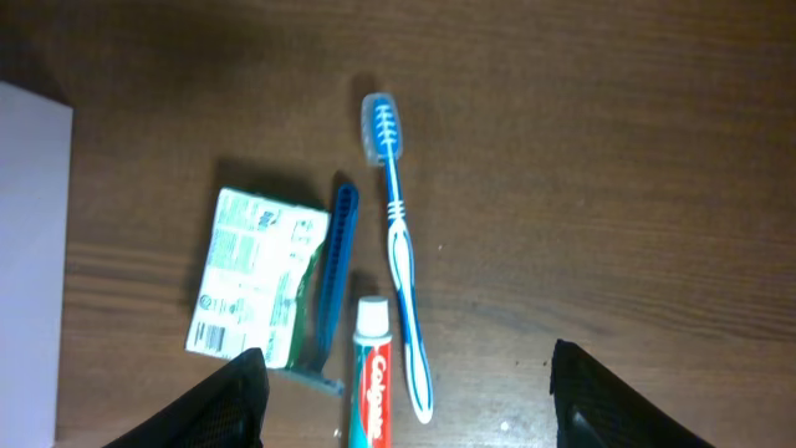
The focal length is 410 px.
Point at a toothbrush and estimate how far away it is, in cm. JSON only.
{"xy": [382, 141], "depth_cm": 21.5}
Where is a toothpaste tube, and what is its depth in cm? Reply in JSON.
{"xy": [368, 362], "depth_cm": 21.5}
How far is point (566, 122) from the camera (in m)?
0.25
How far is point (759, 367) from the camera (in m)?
0.26
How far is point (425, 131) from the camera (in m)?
0.24
